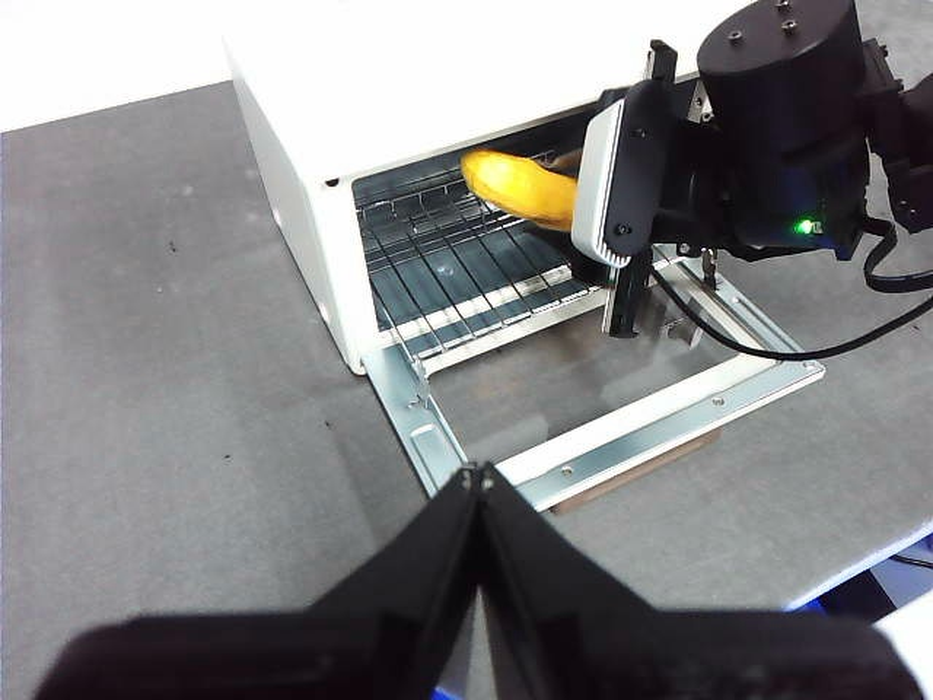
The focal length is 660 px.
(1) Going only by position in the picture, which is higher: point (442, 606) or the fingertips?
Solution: the fingertips
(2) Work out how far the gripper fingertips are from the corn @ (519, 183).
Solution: around 27.8 centimetres
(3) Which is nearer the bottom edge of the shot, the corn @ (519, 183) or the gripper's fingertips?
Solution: the gripper's fingertips
